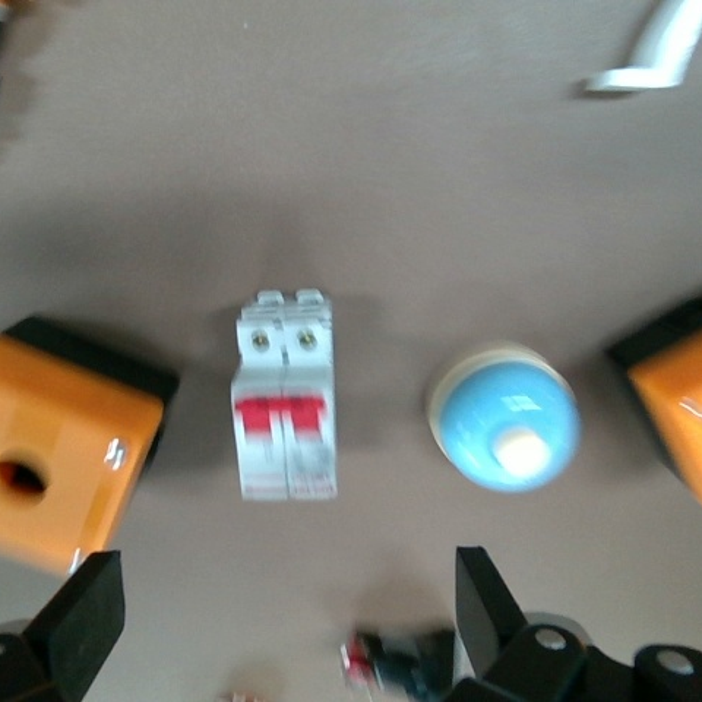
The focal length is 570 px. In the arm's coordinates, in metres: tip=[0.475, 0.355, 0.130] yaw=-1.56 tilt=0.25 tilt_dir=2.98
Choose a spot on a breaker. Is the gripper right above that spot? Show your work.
Breaker: at (285, 416)
Spot straight below the gripper: (301, 469)
Error right in the picture ≈ -0.005 m
Error up in the picture ≈ 0.023 m
Picture right, in the arm's axes = (cos(yaw), sin(yaw)) = (cos(-1.56), sin(-1.56)) = (0.011, -1.000)
Picture up, in the arm's axes = (-sin(yaw), cos(yaw)) = (1.000, 0.011)
Move = error right × picture right + error up × picture up = -0.005 × (0.011, -1.000) + 0.023 × (1.000, 0.011) = (0.023, 0.005) m
Target = tip + move = (0.475, 0.355) + (0.023, 0.005) = (0.498, 0.360) m
Length of the move = √(0.023² + 0.005²) = 0.024 m
Lined up (within 0.02 m)? 0.024 ≥ 0.02, so no
